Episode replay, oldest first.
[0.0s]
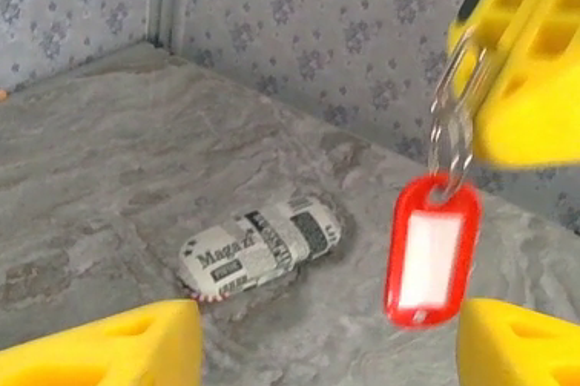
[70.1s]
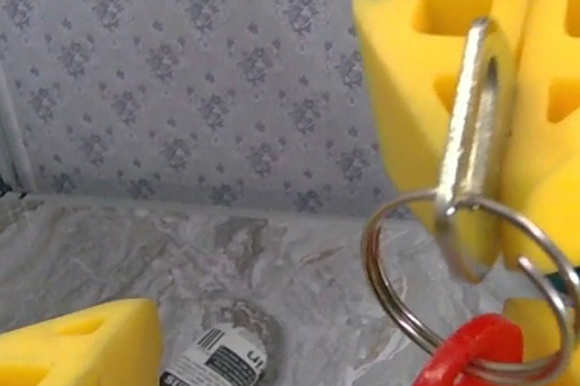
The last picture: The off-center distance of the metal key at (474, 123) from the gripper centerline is 13 mm right.
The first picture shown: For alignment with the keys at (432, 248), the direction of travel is right.
